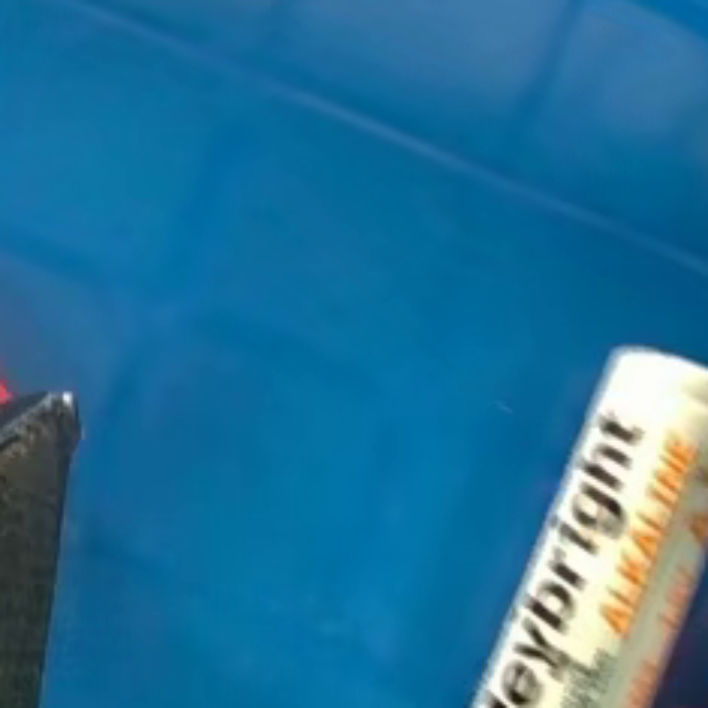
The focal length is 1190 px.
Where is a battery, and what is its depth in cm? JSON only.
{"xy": [595, 616], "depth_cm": 11.6}
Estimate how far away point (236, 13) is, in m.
0.130
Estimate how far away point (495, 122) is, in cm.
13.3
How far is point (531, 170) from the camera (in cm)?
13.3
